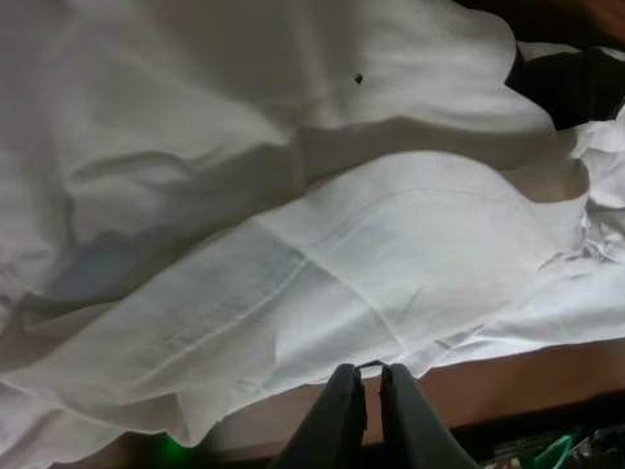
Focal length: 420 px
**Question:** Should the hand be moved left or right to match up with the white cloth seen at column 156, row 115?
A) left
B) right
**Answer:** A) left

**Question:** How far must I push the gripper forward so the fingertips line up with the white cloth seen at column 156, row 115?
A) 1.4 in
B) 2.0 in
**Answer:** A) 1.4 in

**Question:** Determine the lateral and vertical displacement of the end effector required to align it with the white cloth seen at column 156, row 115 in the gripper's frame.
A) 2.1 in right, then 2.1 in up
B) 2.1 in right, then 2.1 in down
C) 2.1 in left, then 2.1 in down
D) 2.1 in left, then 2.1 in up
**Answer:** D) 2.1 in left, then 2.1 in up

